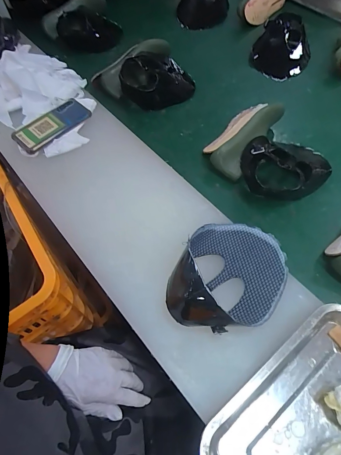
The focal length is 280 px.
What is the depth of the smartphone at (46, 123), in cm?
60.8
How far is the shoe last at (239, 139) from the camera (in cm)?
62.8
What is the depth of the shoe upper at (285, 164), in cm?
58.4
